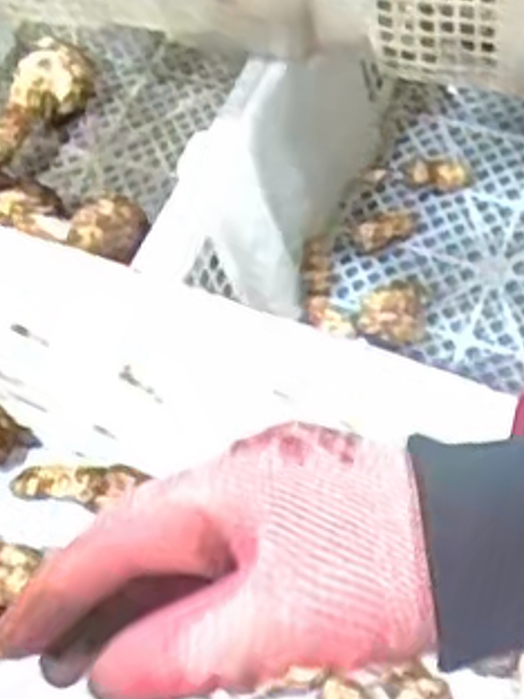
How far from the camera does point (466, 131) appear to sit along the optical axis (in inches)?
40.04

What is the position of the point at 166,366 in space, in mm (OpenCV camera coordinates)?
(-50, 8, 676)

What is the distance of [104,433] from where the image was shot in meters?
0.802

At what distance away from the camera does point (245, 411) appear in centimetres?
66.6

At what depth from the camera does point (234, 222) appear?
0.867m

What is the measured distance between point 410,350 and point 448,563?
56.5 centimetres

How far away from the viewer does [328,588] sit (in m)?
0.332

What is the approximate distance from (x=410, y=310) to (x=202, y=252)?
0.174m

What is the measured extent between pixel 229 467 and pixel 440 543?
2.44 inches

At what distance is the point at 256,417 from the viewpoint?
0.661 meters

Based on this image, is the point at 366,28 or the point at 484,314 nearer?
the point at 366,28

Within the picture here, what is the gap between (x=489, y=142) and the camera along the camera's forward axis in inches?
39.71

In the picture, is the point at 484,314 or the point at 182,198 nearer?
the point at 182,198

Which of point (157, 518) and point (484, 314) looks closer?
point (157, 518)

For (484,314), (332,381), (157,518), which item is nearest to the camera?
(157,518)

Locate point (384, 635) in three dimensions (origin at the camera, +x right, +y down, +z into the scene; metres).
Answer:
(0.032, 0.073, 0.330)

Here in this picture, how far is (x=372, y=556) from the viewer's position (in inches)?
13.03

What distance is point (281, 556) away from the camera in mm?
337

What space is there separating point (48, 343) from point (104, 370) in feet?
0.113

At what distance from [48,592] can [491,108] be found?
2.477 ft

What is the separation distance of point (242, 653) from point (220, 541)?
3.1 centimetres

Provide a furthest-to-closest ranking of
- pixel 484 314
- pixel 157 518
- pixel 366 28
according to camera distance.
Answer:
1. pixel 484 314
2. pixel 366 28
3. pixel 157 518

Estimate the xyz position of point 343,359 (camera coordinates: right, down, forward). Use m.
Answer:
(0.040, 0.005, 0.613)
